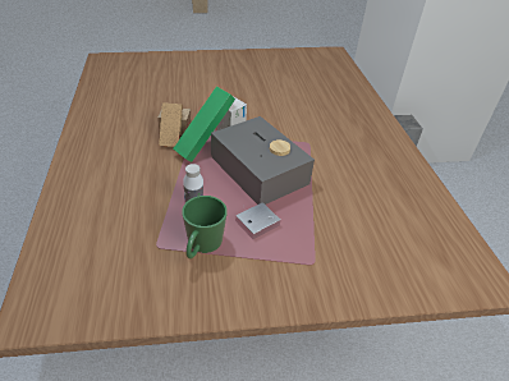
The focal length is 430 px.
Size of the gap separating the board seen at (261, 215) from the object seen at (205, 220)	1.7in
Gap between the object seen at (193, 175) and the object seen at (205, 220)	1.7in
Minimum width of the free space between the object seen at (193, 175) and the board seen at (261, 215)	3.3in
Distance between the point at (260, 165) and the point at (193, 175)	6.2in
